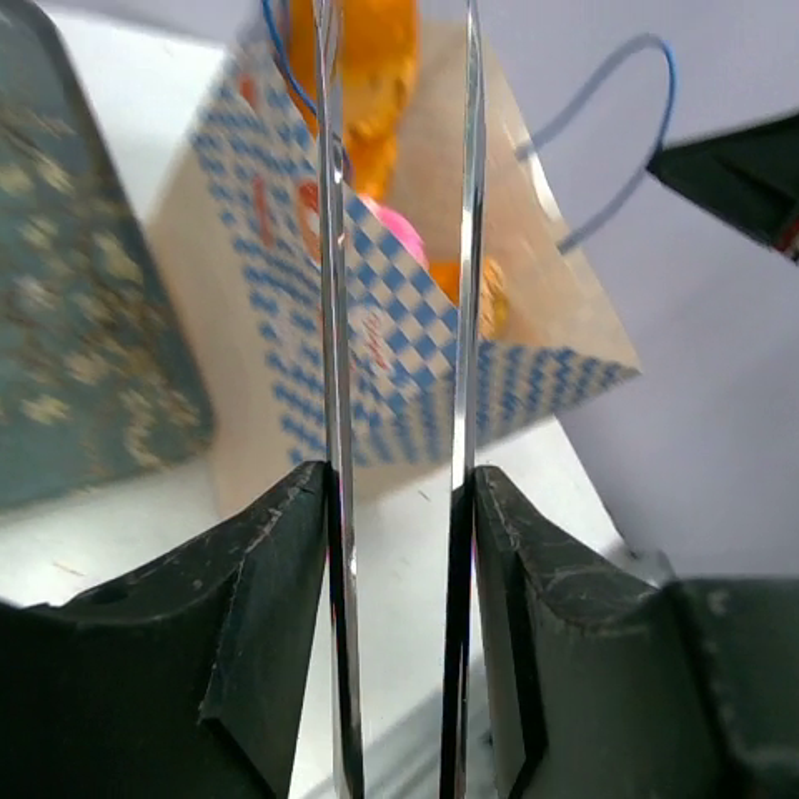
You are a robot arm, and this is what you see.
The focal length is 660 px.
Q1. How much space is there between your fingertips and the bag located at (253, 323)? In millimetres, please.
A1. 338 millimetres.

